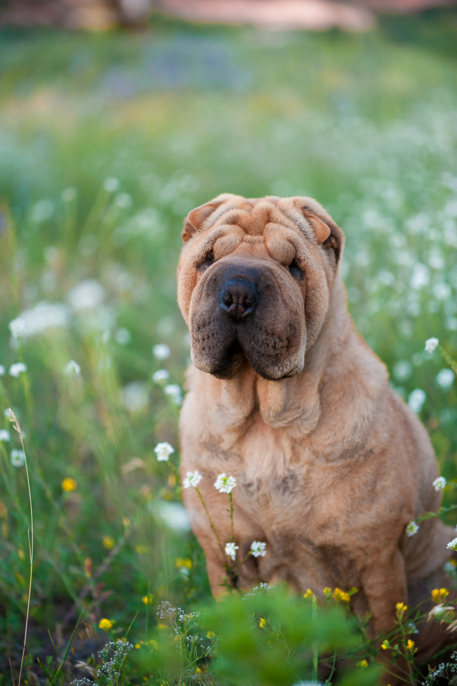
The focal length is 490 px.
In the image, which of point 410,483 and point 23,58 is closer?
point 410,483

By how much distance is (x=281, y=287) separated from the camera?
1745 millimetres

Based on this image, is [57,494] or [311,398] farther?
[57,494]

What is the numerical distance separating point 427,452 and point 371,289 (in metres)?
1.89

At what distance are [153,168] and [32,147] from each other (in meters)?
1.96

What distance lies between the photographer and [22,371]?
7.16 feet

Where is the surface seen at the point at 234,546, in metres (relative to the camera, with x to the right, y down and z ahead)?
(0.02, 0.74, 1.77)

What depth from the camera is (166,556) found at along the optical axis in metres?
2.08

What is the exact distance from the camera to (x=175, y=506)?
2.43m

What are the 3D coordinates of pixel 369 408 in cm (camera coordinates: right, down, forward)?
(56, 26, 197)

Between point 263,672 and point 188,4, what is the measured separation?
17.1 metres

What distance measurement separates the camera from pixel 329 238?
2021mm

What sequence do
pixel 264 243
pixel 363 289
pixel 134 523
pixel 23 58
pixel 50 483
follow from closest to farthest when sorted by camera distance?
1. pixel 264 243
2. pixel 134 523
3. pixel 50 483
4. pixel 363 289
5. pixel 23 58

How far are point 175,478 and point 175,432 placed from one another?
129cm

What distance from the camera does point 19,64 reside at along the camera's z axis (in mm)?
10109

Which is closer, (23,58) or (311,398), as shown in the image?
(311,398)

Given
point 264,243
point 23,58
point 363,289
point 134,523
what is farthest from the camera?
point 23,58

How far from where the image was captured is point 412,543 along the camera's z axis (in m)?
2.15

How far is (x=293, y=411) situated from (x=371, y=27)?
1444 cm

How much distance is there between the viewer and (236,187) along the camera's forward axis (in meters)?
7.30

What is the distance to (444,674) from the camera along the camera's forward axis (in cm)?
192

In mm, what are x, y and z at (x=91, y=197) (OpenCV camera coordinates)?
(-1817, -1938, 6523)

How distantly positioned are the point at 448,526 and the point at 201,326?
1.91 m
